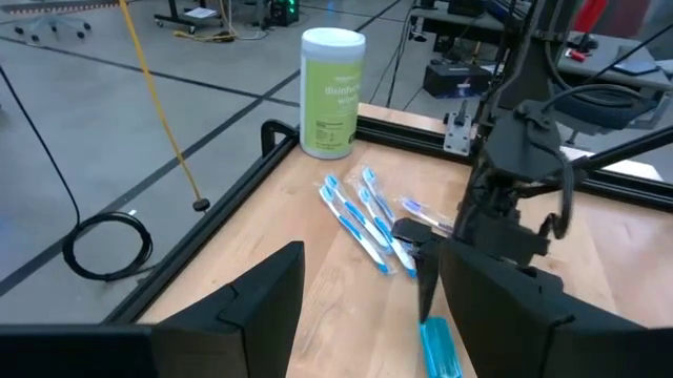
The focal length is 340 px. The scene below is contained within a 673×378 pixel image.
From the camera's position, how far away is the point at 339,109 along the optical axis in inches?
22.87

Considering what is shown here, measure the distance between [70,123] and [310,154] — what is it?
2408 mm

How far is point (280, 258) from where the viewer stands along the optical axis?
0.089 meters

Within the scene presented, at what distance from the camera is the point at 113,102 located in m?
2.528

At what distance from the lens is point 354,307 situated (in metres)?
0.403

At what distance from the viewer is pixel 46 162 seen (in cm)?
190.9

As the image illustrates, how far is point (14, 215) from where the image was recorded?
5.190 feet

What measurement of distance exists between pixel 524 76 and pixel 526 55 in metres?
0.022

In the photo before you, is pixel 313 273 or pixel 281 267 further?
pixel 313 273

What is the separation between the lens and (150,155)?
2.038 metres

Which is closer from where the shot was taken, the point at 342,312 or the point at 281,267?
the point at 281,267

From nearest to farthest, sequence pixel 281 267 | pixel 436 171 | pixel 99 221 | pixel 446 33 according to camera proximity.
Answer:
pixel 281 267
pixel 436 171
pixel 446 33
pixel 99 221

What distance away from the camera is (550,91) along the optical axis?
369 mm

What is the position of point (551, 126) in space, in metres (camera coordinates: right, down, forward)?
(0.191, -0.059, 0.303)

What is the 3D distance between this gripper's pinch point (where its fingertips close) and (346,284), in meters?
0.332

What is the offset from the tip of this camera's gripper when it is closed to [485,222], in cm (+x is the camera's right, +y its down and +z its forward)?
(13.2, 1.0, 22.2)

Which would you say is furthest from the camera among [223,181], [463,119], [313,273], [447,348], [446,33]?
[223,181]

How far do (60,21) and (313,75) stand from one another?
4705 millimetres

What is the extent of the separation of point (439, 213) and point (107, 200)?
1.777 metres

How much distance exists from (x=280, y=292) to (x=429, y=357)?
33.2 centimetres

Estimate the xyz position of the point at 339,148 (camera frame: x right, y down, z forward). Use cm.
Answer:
(0.0, -8.1, 63.3)

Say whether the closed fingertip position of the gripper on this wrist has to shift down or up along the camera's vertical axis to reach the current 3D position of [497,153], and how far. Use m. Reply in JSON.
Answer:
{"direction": "up", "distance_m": 0.053}

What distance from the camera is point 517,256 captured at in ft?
1.030

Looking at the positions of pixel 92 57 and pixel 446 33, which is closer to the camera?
pixel 446 33

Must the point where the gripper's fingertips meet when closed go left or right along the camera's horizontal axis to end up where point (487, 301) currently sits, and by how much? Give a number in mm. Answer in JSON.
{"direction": "right", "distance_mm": 24}

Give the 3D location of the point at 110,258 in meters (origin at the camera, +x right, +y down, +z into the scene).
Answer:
(-0.953, 0.278, 1.408)

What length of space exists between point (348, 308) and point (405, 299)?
72 millimetres
